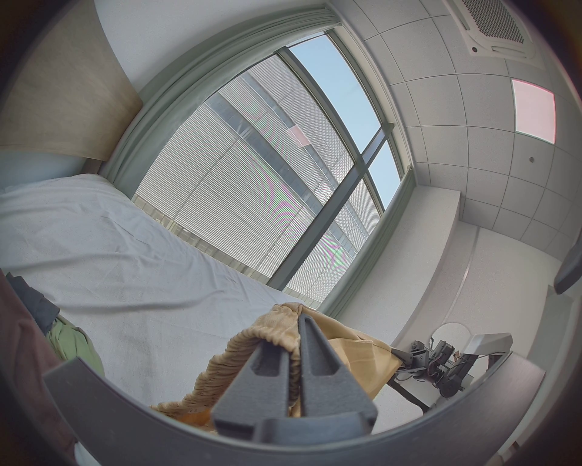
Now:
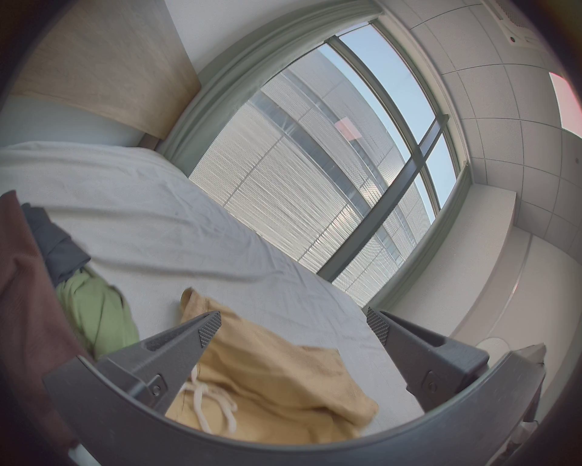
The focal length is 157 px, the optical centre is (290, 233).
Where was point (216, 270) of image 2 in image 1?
[154, 301]
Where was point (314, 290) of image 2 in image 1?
[258, 303]
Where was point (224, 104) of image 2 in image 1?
[163, 124]
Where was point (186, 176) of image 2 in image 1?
[130, 196]
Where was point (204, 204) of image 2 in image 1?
[145, 230]
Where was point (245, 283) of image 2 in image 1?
[181, 309]
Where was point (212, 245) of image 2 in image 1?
[151, 275]
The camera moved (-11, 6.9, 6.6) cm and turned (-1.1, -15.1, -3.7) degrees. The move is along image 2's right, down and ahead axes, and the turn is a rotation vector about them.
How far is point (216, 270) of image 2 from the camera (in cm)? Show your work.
Same point in image 1: (154, 301)
Lens distortion: too large to triangulate
Depth by eye: about 36.2 cm
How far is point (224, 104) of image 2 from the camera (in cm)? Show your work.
Same point in image 1: (163, 124)
Lens distortion: too large to triangulate
Depth by eye: about 67.3 cm
